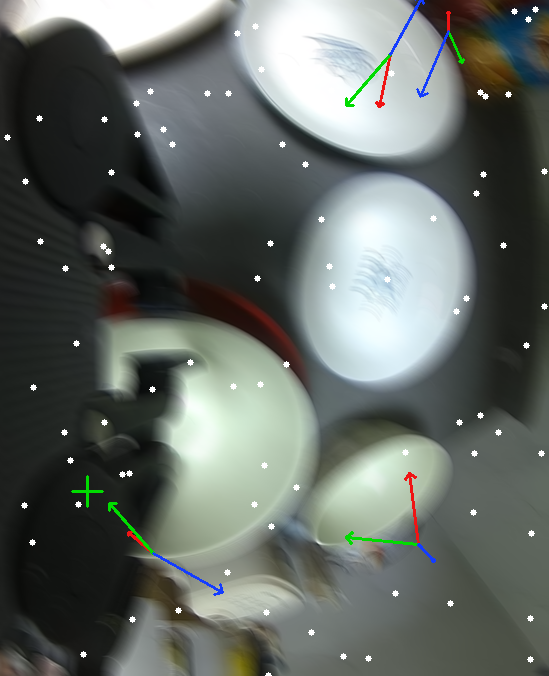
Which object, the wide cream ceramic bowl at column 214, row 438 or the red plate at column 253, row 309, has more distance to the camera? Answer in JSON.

{"result": "wide cream ceramic bowl"}

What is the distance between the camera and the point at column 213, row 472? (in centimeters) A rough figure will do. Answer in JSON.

{"result_cm": 20}

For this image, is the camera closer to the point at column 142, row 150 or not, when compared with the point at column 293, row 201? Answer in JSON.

{"result": true}

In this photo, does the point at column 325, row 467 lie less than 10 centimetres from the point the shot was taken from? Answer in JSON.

{"result": false}

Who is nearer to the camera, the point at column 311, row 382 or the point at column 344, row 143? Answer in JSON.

{"result": "point at column 344, row 143"}

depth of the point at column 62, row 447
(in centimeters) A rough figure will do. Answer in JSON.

{"result_cm": 5}

